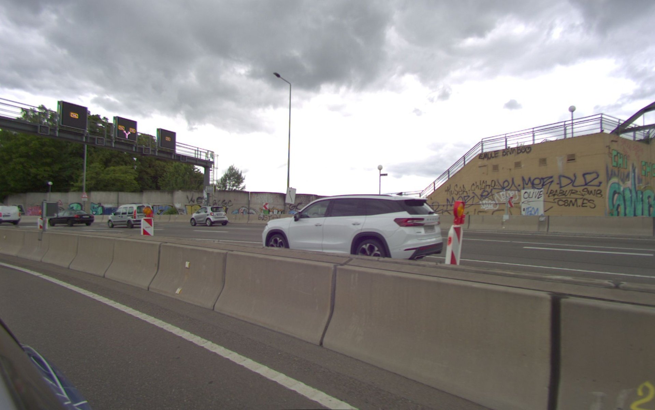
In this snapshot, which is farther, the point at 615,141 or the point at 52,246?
the point at 615,141

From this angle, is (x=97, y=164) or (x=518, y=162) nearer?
(x=518, y=162)

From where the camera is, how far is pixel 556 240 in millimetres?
12808

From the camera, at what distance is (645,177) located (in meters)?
17.2

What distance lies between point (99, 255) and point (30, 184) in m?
56.1

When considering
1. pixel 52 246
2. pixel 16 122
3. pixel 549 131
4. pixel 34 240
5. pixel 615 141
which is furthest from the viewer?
pixel 16 122

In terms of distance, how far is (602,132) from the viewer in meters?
15.5

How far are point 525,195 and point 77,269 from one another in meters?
19.9

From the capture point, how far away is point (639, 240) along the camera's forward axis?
40.5ft

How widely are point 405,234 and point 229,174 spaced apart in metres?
77.1

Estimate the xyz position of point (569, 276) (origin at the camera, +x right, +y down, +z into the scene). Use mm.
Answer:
(4719, 1355, 6493)

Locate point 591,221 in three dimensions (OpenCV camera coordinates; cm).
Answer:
(1134, 71, 1433)

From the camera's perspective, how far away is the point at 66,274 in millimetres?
7782

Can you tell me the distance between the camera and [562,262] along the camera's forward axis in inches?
315

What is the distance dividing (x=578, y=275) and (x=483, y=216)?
2.45m

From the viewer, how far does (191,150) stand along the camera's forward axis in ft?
105

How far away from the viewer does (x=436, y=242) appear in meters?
5.96

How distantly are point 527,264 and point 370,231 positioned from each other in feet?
13.1

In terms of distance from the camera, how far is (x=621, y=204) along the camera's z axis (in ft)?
52.4

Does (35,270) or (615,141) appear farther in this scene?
(615,141)

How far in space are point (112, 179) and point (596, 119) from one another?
5015 centimetres

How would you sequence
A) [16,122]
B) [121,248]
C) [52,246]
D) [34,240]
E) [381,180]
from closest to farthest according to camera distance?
[121,248]
[52,246]
[34,240]
[16,122]
[381,180]

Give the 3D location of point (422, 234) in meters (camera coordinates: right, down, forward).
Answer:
(1.82, 0.54, 6.19)
